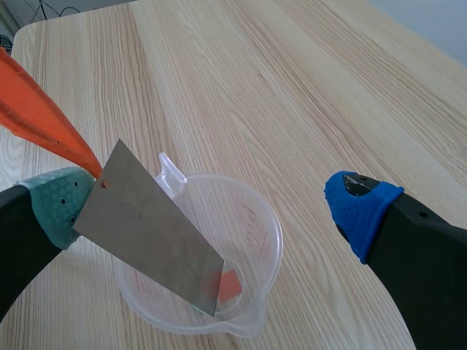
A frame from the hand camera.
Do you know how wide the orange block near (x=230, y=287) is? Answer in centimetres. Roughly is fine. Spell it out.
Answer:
Two centimetres.
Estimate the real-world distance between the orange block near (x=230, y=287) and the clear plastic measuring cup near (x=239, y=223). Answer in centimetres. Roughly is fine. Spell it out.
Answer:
Six centimetres.
